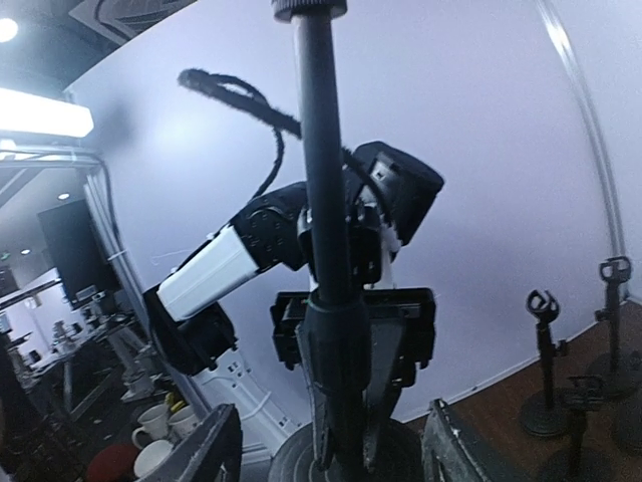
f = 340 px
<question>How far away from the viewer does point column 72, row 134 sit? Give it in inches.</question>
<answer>17.7 inches or so.</answer>
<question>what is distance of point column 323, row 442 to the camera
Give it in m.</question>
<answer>Maybe 0.139 meters.</answer>
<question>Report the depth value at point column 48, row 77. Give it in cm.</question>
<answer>Somewhere near 170.6 centimeters.</answer>
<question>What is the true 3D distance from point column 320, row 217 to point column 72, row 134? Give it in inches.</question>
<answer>roughly 22.7 inches</answer>
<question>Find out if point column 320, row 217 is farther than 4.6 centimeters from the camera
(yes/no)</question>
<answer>yes</answer>
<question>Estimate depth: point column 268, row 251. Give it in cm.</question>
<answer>The depth is 29.4 centimeters.</answer>
